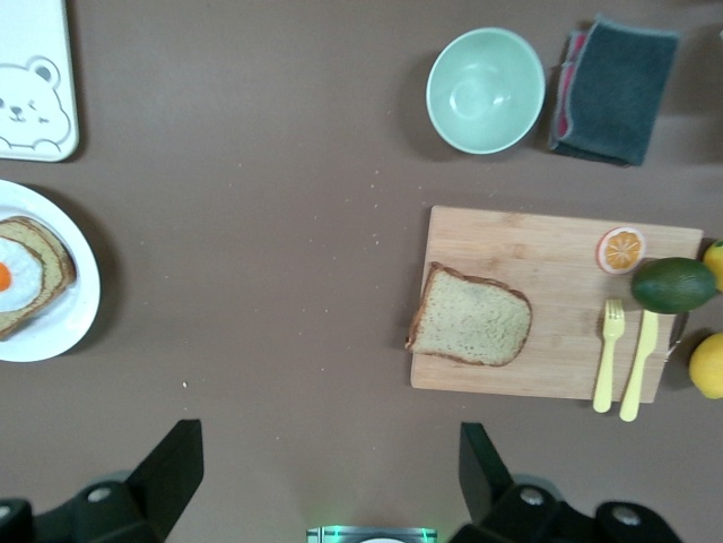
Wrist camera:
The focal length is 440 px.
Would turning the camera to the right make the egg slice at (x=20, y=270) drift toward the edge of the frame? yes
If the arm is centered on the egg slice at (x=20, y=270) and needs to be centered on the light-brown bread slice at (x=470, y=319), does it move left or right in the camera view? right
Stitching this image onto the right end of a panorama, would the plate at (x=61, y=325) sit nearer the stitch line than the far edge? yes
